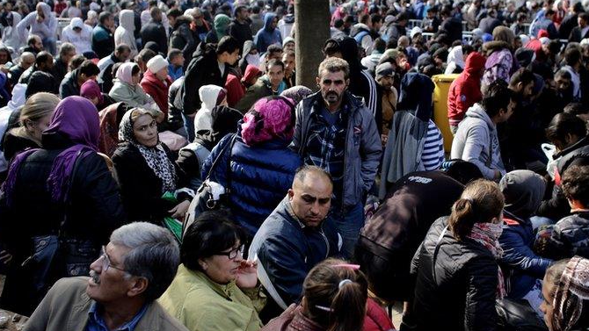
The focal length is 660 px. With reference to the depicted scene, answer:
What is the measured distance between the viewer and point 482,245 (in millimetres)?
3497

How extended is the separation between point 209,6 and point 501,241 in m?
18.9

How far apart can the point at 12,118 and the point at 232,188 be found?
100 inches

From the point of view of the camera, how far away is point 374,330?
2596 mm

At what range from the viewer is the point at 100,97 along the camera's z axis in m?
7.29

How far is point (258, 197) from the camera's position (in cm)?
444

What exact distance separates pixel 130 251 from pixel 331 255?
1576mm

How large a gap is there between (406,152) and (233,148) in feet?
7.73

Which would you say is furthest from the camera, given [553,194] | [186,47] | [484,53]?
[186,47]

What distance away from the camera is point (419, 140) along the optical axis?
20.6 ft

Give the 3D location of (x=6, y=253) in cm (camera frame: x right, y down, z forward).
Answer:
(-176, 54, 410)

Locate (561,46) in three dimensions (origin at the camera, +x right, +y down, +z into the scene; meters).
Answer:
(5.75, -2.56, 13.96)

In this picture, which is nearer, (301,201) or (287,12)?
(301,201)

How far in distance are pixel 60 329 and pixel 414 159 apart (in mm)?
4183

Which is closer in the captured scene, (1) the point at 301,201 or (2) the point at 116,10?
(1) the point at 301,201

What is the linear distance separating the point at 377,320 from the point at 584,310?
2.79 ft

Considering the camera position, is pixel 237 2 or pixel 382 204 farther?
pixel 237 2

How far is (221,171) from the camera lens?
457 centimetres

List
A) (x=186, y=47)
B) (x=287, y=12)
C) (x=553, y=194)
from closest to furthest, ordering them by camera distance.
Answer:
(x=553, y=194) < (x=186, y=47) < (x=287, y=12)

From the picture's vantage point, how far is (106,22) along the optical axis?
12.8 metres

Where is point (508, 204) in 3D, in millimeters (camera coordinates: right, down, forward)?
(1400, 253, 4255)

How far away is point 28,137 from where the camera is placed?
172 inches

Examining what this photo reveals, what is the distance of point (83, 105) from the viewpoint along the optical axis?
3.84 meters
